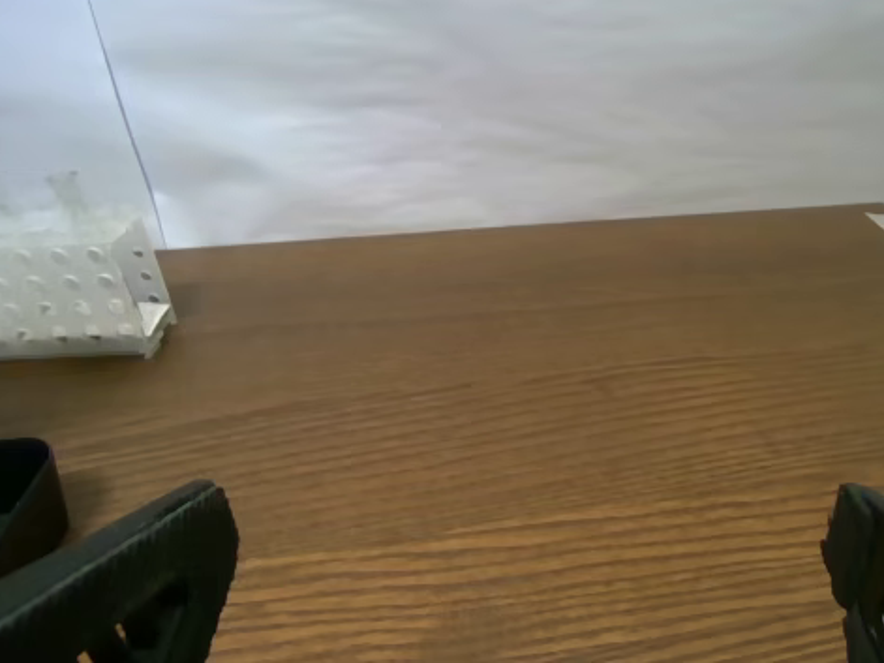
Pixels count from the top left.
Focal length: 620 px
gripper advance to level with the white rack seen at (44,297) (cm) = 26
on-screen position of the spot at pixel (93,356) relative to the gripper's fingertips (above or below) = above
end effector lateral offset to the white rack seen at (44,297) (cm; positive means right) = -34
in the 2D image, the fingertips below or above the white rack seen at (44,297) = below
